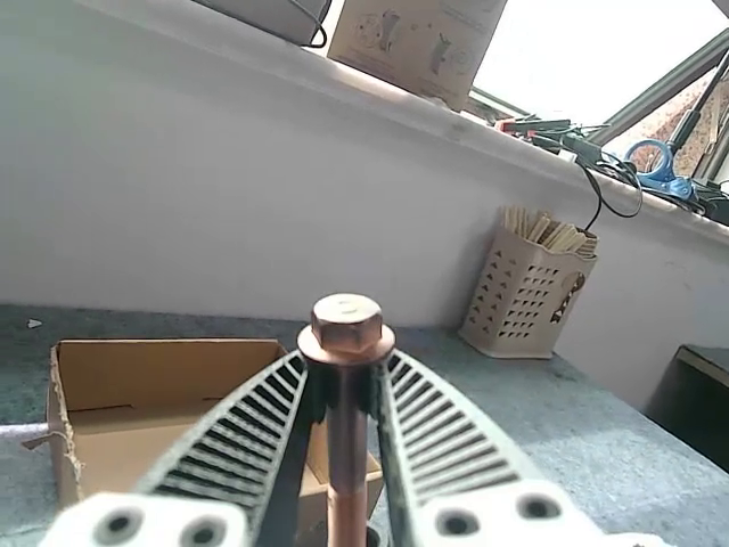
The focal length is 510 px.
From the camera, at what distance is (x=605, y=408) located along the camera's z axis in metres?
0.635

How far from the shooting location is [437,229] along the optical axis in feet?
2.031

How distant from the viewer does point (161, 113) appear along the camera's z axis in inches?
16.23

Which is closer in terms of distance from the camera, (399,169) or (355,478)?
(355,478)

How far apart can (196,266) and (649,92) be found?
1099mm

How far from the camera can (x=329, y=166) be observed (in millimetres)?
509

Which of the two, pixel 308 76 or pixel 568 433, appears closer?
pixel 308 76

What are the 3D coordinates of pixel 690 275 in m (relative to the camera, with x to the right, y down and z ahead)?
(0.590, 0.004, 0.934)

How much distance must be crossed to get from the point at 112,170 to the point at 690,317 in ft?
3.421

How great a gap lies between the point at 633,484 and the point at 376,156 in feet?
1.320

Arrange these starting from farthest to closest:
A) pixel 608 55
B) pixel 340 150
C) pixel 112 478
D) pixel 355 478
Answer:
pixel 608 55 → pixel 340 150 → pixel 112 478 → pixel 355 478

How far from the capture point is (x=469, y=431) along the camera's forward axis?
94 millimetres

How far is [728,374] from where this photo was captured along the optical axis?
987 mm

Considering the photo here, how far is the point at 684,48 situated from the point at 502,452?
4.356 ft

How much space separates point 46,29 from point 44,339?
22.3cm

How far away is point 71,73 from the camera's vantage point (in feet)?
1.216

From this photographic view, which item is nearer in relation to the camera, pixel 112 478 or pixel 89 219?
pixel 112 478

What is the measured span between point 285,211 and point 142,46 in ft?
0.609

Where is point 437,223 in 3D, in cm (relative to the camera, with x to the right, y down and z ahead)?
(8.8, -5.9, 61.5)

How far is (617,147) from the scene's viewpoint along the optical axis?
123.9 centimetres

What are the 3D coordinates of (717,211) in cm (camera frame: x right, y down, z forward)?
(64.1, -11.2, 93.8)

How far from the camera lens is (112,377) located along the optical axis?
0.334m

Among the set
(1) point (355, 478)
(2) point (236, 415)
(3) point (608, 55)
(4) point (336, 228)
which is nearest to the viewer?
(2) point (236, 415)
